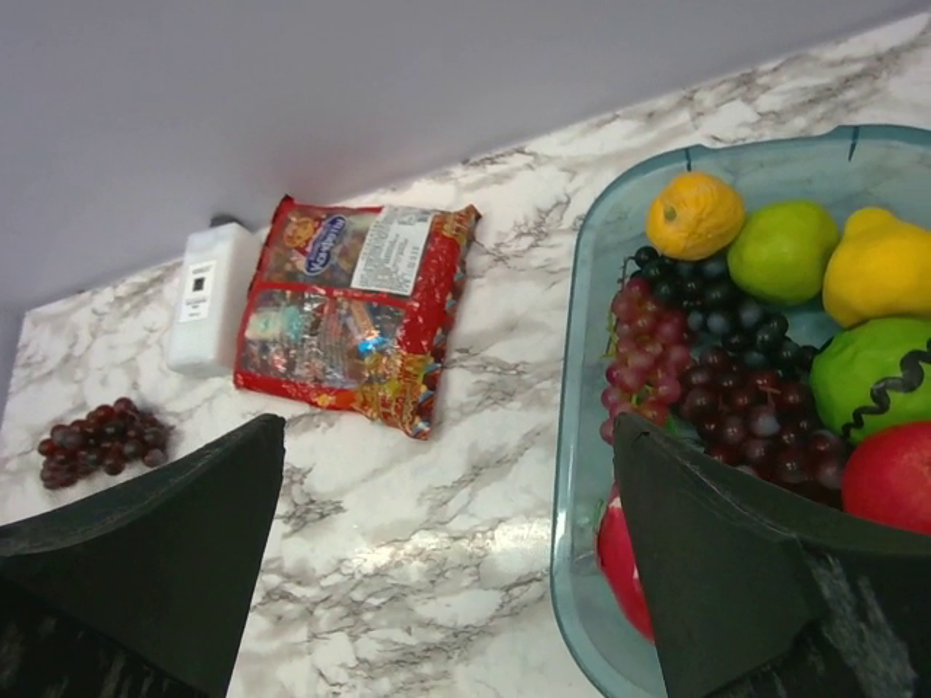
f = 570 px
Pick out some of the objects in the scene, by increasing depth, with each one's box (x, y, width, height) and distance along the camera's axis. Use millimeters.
1. red apple: [842, 420, 89, 115], 274 mm
2. green watermelon: [810, 317, 121, 127], 317 mm
3. yellow pear: [822, 208, 109, 119], 338 mm
4. red grape bunch: [676, 346, 171, 157], 346 mm
5. green lime: [727, 201, 114, 104], 372 mm
6. clear plastic bin: [550, 125, 381, 573], 373 mm
7. dark grape bunch: [633, 246, 185, 134], 391 mm
8. red grape bunch: [601, 278, 91, 166], 403 mm
9. red snack bag: [234, 196, 246, 243], 528 mm
10. dark grape bunch: [38, 397, 131, 93], 601 mm
11. white plastic bottle: [166, 222, 97, 156], 612 mm

